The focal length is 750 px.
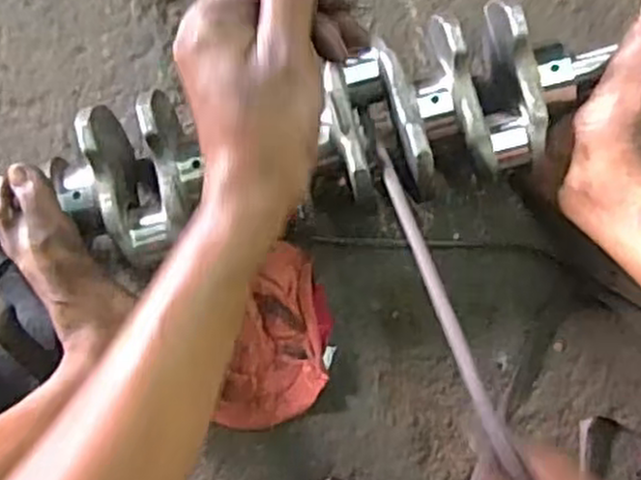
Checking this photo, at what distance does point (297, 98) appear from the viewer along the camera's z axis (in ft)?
1.058

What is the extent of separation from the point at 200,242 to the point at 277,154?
52mm

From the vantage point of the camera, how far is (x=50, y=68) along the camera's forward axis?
2.507 ft

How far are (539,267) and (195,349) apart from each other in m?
0.471

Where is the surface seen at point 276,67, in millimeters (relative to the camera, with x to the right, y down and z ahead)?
(-19, -73, 314)

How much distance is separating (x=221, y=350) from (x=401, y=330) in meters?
0.404

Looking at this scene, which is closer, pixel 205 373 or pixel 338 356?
pixel 205 373

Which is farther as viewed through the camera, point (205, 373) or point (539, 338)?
point (539, 338)

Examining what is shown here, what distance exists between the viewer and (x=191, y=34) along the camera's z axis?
1.065 feet

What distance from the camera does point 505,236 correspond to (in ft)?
2.370

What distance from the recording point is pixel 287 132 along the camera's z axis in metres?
0.327

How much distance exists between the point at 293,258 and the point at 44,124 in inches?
11.27

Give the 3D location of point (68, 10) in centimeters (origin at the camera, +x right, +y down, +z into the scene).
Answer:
(-25.9, -23.5, 76.9)

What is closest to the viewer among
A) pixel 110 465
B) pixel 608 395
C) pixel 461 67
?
pixel 110 465

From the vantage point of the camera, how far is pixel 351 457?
2.312 feet

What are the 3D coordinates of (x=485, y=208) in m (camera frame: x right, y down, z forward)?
(0.161, -0.030, 0.725)

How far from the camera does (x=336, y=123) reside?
2.057ft

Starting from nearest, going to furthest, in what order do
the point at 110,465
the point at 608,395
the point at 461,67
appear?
the point at 110,465
the point at 461,67
the point at 608,395

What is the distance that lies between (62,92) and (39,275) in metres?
0.226

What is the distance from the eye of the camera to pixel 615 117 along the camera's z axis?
0.618m

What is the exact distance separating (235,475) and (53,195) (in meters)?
0.306

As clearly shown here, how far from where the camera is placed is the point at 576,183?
24.89 inches

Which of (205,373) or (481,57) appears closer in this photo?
(205,373)
